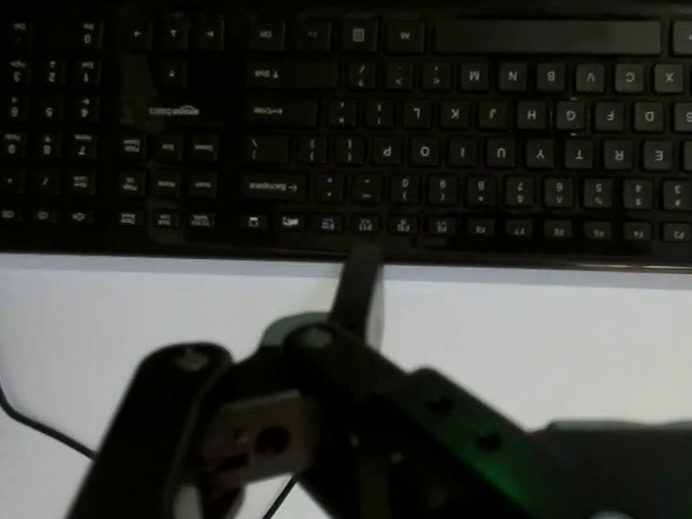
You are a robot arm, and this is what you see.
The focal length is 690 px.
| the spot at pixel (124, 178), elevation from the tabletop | 2.1 centimeters |
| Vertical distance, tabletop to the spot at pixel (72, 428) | 0.0 centimeters |
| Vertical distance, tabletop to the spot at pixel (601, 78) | 1.7 centimeters |
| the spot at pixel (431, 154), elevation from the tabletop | 2.0 centimeters |
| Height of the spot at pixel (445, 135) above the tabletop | 1.6 centimeters |
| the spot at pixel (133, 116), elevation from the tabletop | 1.7 centimeters |
